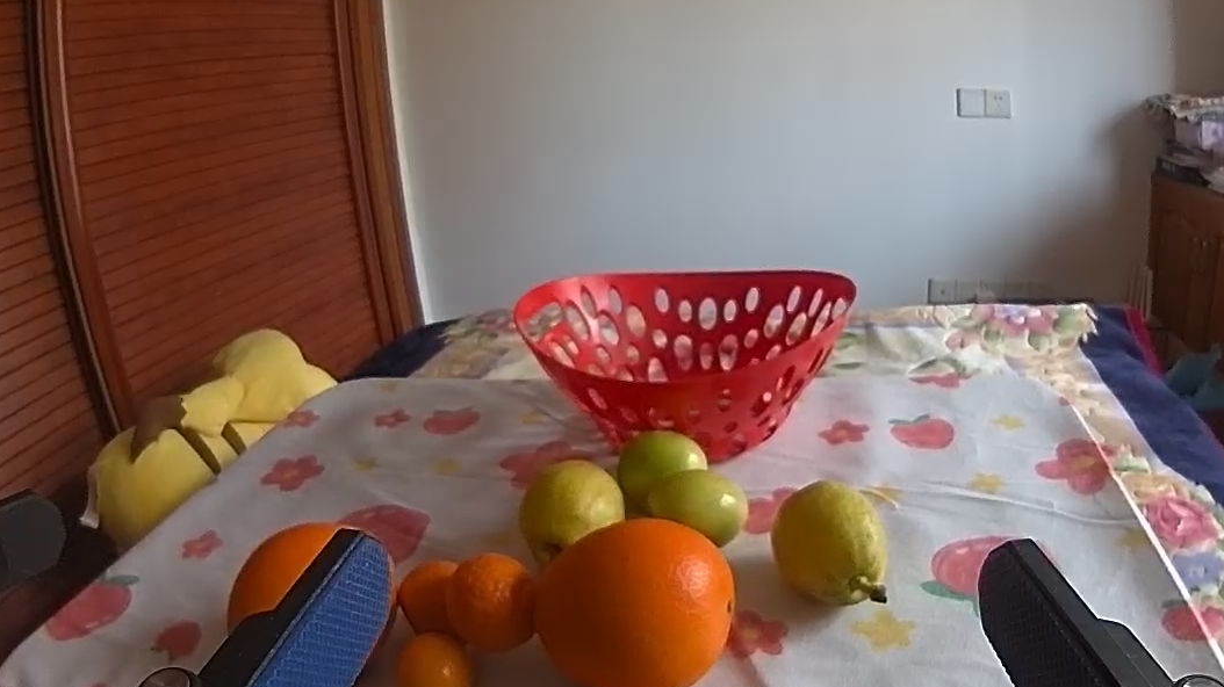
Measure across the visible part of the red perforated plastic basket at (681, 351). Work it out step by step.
Actual size ≈ 17.7 cm
Edge pixels: (545, 370), (823, 363)
Apparent size = √((823 - 545)² + (370 - 363)²) = 278 px
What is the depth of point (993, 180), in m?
2.03
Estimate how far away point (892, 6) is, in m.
1.91
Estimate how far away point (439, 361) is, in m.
1.35
